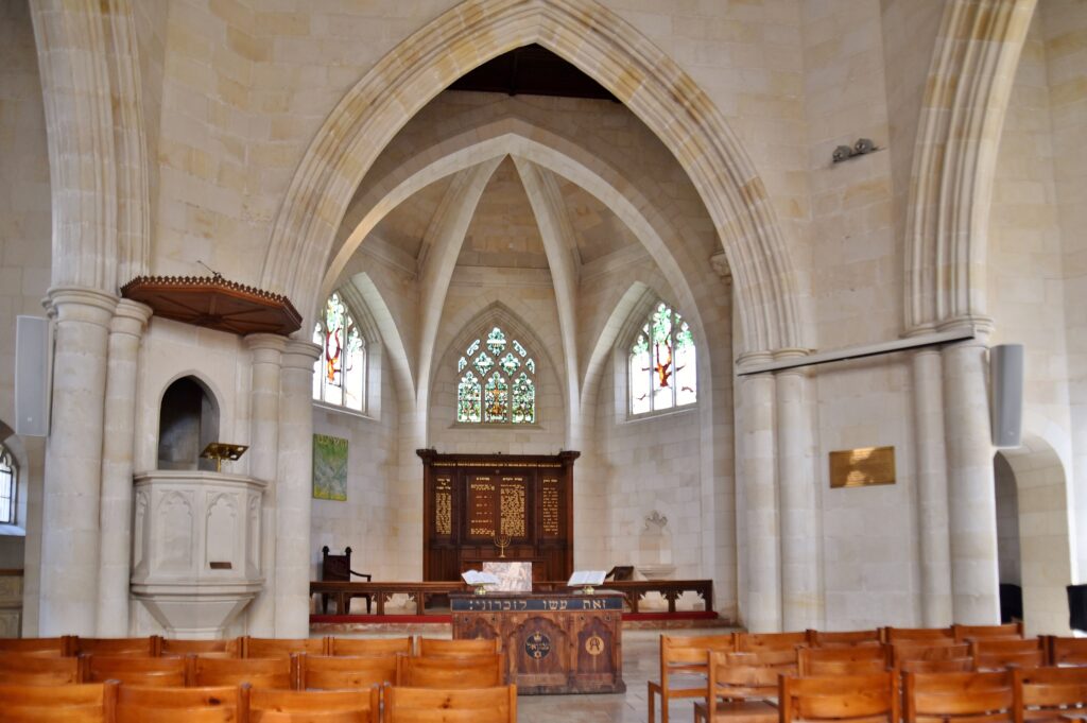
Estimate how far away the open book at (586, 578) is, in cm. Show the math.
Opposite edges: (569, 578), (606, 578)
Actual span ≈ 35.1 cm
Apparent span = 606 - 569 = 37 px
Focal length ≈ 1090 px
Depth = focal length · actual span / apparent span = 1090 · 35.1 / 37 = 1034.0 cm
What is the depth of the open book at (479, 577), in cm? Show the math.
Opposite edges: (461, 577), (497, 577)
Actual span ≈ 34.3 cm
Apparent span = 497 - 461 = 36 px
Depth = focal length · actual span / apparent span = 1090 · 34.3 / 36 = 1038.5 cm
